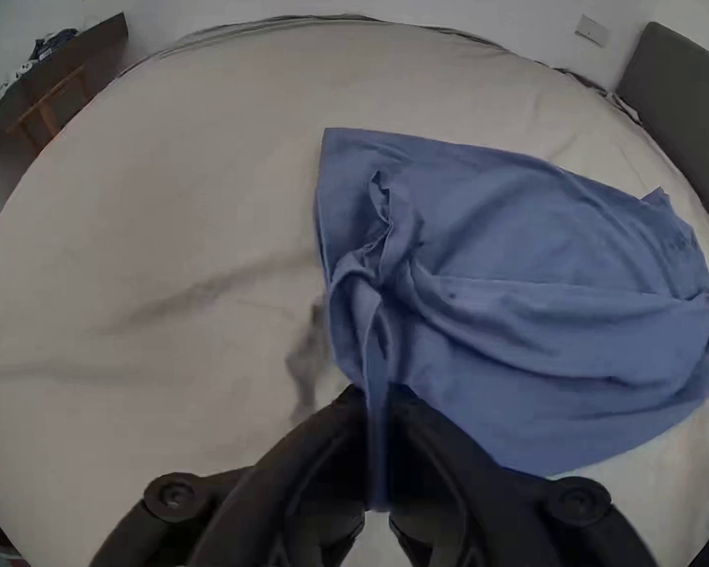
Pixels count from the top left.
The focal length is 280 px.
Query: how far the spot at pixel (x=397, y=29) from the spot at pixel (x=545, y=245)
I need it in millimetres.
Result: 888 millimetres
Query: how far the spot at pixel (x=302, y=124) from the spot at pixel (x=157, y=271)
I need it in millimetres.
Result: 228 millimetres
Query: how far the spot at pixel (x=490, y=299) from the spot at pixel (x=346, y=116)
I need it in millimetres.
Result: 276 millimetres
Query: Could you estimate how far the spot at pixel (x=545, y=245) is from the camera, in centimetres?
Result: 20.5 centimetres
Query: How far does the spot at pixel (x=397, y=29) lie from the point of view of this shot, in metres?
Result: 0.628 metres
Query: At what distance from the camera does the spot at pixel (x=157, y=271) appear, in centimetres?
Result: 19.0 centimetres
